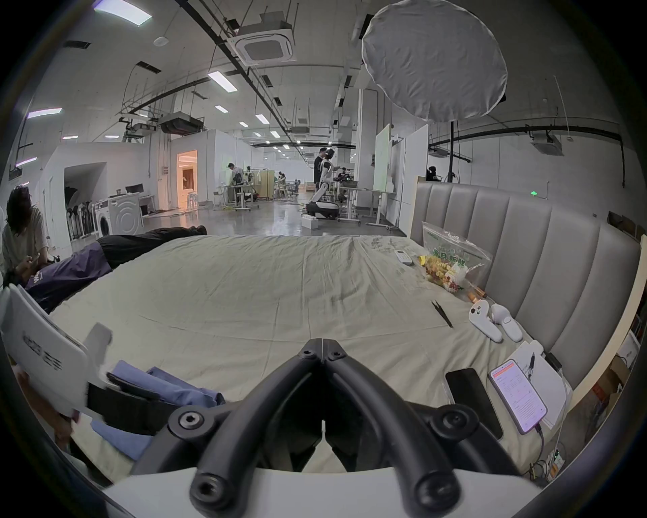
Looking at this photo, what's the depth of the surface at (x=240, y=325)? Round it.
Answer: 37 centimetres
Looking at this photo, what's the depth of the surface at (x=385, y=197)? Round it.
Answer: 424 centimetres
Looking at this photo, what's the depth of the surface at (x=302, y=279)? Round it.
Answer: 59 centimetres
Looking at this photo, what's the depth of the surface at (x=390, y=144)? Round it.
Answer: 332 centimetres
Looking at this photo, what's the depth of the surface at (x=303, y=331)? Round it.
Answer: 38 centimetres
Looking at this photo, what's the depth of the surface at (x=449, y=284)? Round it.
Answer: 51 centimetres
